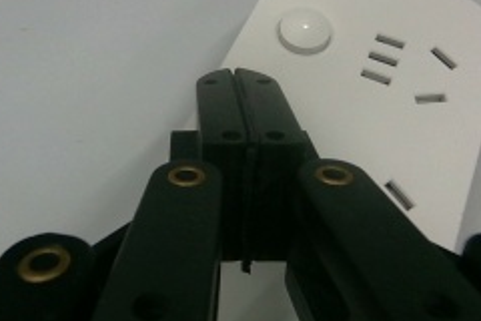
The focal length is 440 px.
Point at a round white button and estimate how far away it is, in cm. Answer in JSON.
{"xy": [303, 25], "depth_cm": 12.4}
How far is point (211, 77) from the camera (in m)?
0.112
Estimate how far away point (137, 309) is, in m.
0.052
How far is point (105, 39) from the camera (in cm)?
16.7
